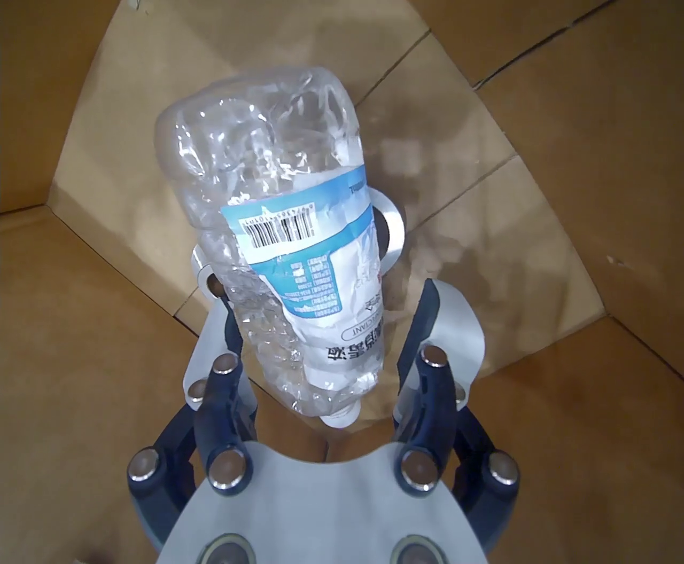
**Give an estimate of the distance between pixel (523, 405) and pixel (206, 110).
A: 0.196 meters
B: 0.696 meters
C: 0.370 meters**
A

**Of pixel (311, 91) and pixel (183, 359), which is a longer way from the camera?
A: pixel (183, 359)
B: pixel (311, 91)**
A

**Please report the distance between the lens and pixel (196, 177).
A: 0.330 meters
B: 0.071 meters
C: 0.198 meters
D: 0.119 meters**
B

